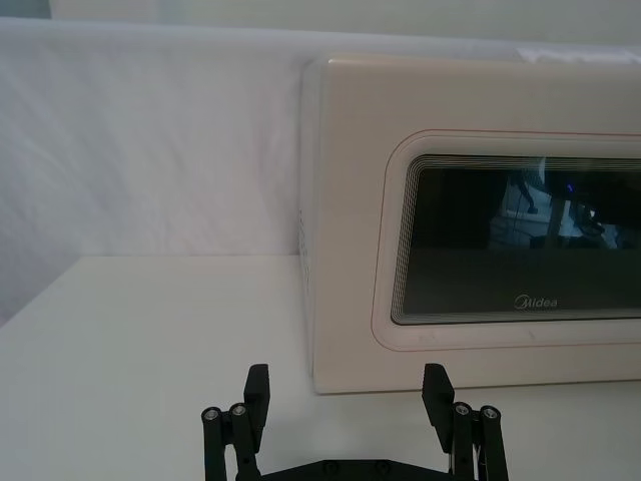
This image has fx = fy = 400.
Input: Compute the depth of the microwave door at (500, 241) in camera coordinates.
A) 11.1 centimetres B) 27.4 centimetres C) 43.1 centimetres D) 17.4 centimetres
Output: B)
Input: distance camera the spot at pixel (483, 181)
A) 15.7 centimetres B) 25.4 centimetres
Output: B)
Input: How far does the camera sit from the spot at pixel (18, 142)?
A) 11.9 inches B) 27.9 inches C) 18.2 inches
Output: C)
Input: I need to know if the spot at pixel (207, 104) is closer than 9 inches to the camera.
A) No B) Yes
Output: A)
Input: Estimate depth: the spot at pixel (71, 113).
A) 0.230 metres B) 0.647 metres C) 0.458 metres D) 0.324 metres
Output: C)
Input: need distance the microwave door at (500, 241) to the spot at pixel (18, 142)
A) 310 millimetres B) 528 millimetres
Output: B)
